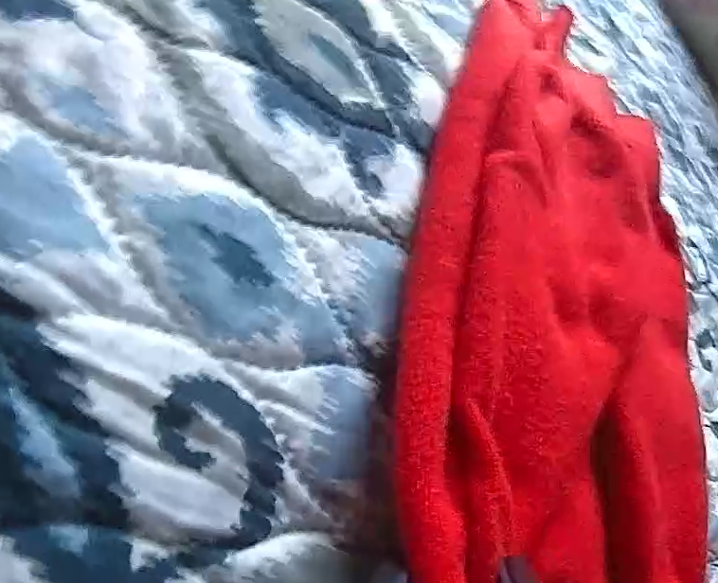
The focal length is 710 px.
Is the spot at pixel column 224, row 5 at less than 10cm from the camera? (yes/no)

no

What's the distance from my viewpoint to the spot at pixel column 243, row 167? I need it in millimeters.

roughly 179mm

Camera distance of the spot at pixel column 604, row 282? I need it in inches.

roughly 10in

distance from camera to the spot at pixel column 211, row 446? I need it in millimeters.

roughly 144mm

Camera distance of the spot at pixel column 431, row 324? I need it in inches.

roughly 7in

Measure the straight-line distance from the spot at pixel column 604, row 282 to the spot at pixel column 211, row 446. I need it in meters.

roughly 0.17m

